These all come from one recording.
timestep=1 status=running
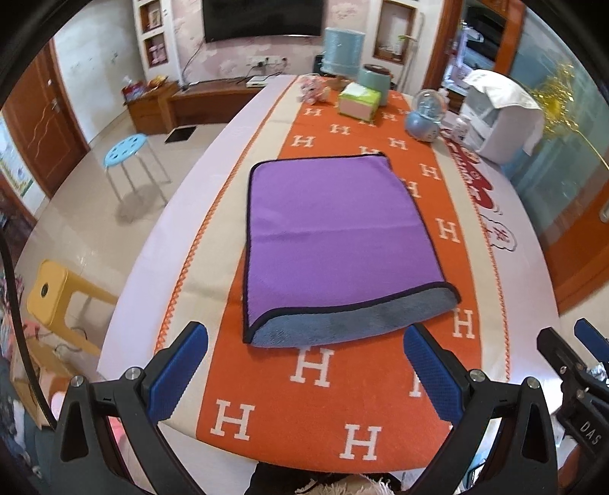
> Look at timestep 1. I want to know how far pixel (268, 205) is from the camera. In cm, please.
Roughly 36.6 cm
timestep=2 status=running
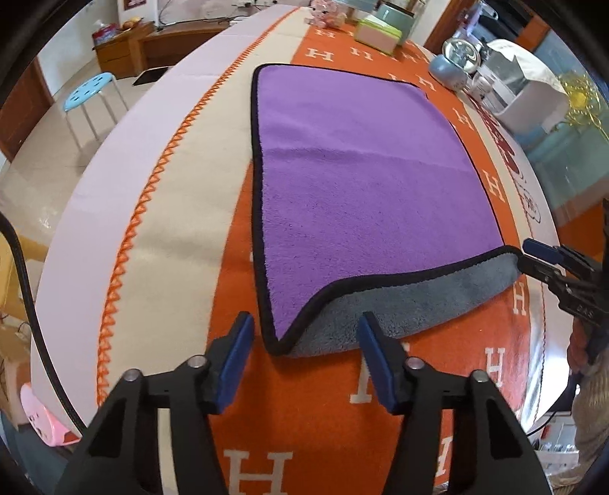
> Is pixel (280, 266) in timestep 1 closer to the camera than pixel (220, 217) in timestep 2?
No
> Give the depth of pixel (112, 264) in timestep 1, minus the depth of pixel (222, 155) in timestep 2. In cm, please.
95.3 cm
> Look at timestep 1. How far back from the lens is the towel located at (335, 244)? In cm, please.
Roughly 33.5 cm
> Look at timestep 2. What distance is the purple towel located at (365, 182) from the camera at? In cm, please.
Roughly 18.9 cm
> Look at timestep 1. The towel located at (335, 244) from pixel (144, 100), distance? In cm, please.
Roughly 246.7 cm
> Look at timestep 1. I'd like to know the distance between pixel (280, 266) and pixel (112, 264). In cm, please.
Roughly 143.8 cm
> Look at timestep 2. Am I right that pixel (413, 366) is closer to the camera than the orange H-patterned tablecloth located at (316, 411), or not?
Yes
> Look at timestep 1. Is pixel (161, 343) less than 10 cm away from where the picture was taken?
No
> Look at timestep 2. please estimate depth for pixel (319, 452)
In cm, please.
Roughly 11.7 cm
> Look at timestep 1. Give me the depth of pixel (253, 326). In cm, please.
Roughly 23.9 cm
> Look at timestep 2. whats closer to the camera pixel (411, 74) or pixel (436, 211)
Pixel (436, 211)
